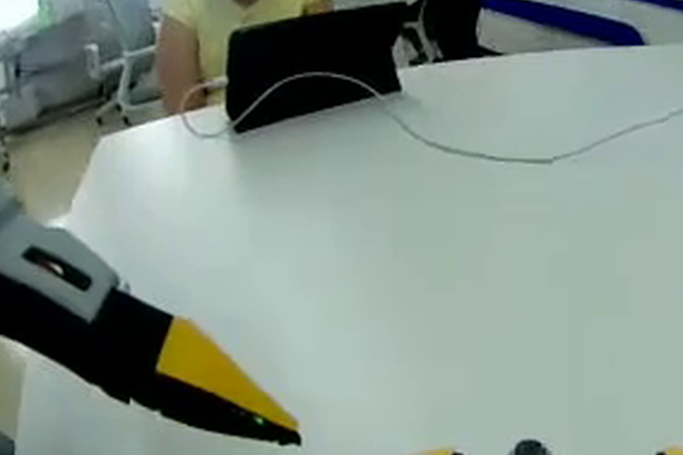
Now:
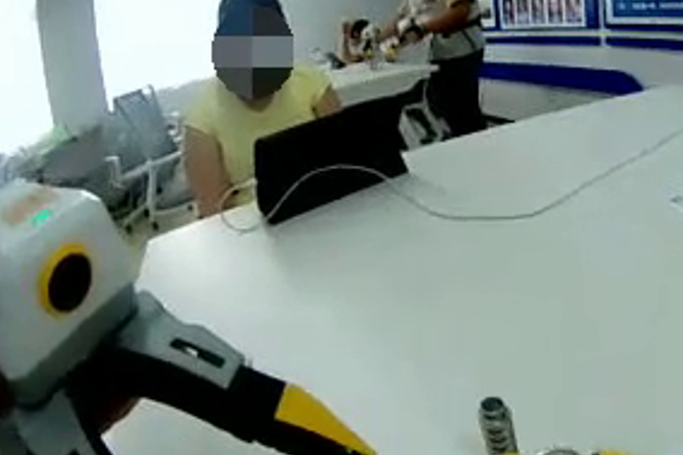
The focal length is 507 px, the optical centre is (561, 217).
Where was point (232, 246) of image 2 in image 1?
[188, 152]
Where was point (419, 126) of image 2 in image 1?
[411, 46]
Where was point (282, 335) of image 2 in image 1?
[229, 276]
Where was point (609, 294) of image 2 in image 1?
[641, 277]
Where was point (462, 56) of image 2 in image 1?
out of view
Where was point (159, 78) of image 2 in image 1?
out of view
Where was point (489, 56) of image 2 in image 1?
out of view
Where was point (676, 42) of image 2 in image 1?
out of view
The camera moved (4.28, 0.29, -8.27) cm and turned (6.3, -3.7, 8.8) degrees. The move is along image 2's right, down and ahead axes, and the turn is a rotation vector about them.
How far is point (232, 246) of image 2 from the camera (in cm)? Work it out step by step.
Same point in image 1: (188, 152)
Lens distortion: too large to triangulate
Depth ≈ 53.7 cm
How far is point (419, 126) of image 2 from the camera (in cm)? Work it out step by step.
Same point in image 1: (411, 46)
Lens distortion: too large to triangulate
Depth ≈ 245.1 cm
